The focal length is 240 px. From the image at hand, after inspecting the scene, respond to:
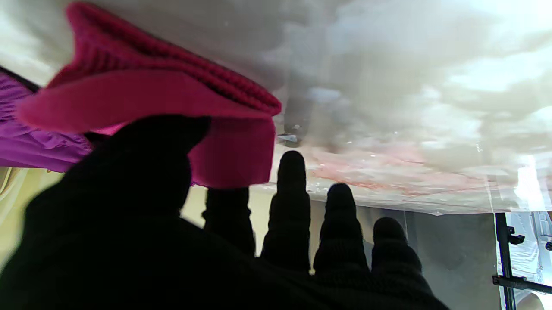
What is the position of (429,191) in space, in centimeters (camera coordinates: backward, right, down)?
(-28.1, 18.1, 4.8)

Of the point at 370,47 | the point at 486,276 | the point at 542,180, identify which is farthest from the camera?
the point at 486,276

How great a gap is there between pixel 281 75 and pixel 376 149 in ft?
0.32

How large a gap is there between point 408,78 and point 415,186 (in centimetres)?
21.7

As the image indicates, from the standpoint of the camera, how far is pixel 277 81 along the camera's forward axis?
0.306 feet

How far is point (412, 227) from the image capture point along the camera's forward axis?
22.33 inches

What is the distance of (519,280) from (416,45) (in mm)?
739

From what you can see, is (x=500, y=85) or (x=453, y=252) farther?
(x=453, y=252)

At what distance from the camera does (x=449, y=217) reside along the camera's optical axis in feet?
1.87

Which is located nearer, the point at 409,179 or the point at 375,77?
the point at 375,77

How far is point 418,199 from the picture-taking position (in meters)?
0.37

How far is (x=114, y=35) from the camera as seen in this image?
7.3 centimetres

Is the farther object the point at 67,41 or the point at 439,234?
the point at 439,234

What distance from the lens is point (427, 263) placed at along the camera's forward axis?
0.56 m

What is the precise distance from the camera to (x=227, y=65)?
9.1 centimetres

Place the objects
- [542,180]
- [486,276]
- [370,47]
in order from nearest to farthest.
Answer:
[370,47]
[542,180]
[486,276]

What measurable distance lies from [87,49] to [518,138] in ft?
0.62

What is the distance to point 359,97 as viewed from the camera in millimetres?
98

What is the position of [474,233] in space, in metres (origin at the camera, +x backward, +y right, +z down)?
(-0.560, 0.471, 0.197)

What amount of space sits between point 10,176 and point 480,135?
2.955 feet

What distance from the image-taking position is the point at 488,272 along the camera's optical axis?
0.54 m

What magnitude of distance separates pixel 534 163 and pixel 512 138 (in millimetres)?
59

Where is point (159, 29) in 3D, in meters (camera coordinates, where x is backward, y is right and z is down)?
(-0.076, -0.038, -0.040)
